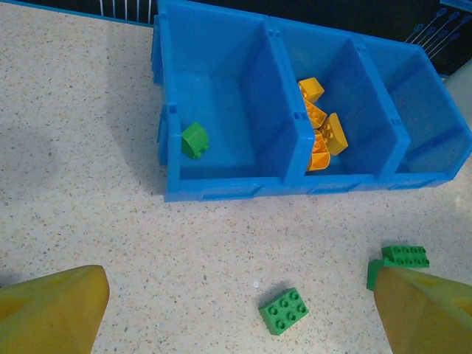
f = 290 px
If x runs from the photo's left edge rightward, is the green lego at (195, 139)'s x minus the small green plastic brick at (285, 310)'s x negative? Return JSON.
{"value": "yes"}
Which of the green lego at (195, 139) or the small green plastic brick at (285, 310) leaves more empty space between itself and the top of the image? Return JSON.
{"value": "the small green plastic brick"}
Which direction, right or left, is a sideways-moving arm going if it passes over the green lego at (195, 139) before the small green plastic brick at (285, 310)? Return JSON.
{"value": "right"}
Suppose a toy car drives from the yellow lego at (332, 129) straight to the photo's right side. Does it have to cross the middle of the photo? Return JSON.
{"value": "no"}
If this image were a map with north pointing down, which of the small green plastic brick at (285, 310) or the yellow lego at (332, 129) would lie further north? Return JSON.
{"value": "the small green plastic brick"}
